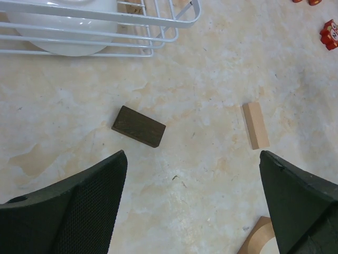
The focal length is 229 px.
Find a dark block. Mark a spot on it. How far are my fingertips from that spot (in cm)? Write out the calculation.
Where the fingertips would meet: pixel (193, 156), depth: about 14.9 cm
Dark block: pixel (138, 126), depth: about 27.9 cm
Ahead = object depth - fingertip depth = 27.9 - 14.9 = 13.0 cm
Right of the fingertips: about -6.7 cm
Down from the fingertips: about -2.0 cm
Total distance = sqrt(ahead^2 + right^2 + down^2) = sqrt(13.0^2 + (-6.7)^2 + (-2.0)^2) = 14.8 cm
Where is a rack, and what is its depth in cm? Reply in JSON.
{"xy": [167, 24], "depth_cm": 22.5}
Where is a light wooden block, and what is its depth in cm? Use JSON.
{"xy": [255, 125], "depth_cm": 36.5}
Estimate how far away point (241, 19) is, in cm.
42.7
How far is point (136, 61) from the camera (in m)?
0.311
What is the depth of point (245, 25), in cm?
43.0
